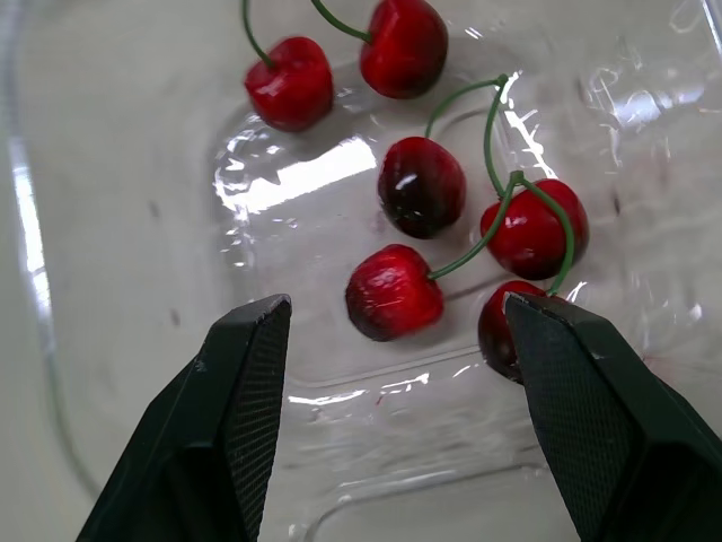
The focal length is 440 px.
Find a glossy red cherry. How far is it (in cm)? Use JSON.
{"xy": [404, 55], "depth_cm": 14.4}
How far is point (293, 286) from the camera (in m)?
0.17
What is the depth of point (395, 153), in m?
0.14
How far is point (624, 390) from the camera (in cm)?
6.2
